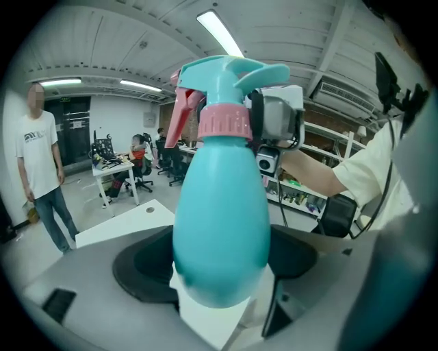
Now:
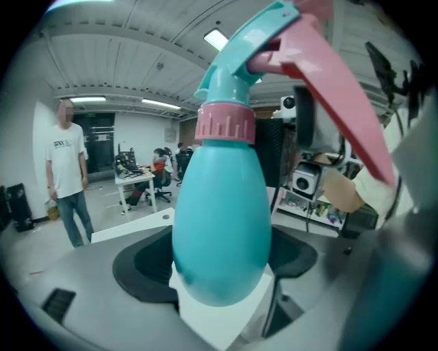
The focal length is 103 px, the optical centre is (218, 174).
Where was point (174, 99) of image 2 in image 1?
[155, 80]
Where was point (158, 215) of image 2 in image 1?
[142, 208]
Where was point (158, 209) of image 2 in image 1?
[140, 200]
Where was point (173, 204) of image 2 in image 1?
[156, 195]
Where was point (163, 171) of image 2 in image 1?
[143, 159]
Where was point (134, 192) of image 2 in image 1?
[113, 183]
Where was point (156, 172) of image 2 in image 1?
[135, 160]
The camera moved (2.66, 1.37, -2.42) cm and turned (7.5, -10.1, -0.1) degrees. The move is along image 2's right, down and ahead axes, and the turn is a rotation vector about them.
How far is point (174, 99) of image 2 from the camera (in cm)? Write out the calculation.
Match in image 1: (155, 80)
Lens distortion: too large to triangulate
Depth by eye ≈ 312.7 cm
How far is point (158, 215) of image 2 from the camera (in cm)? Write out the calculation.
Match in image 1: (142, 208)
Lens distortion: too large to triangulate
Depth by eye ≈ 67.5 cm
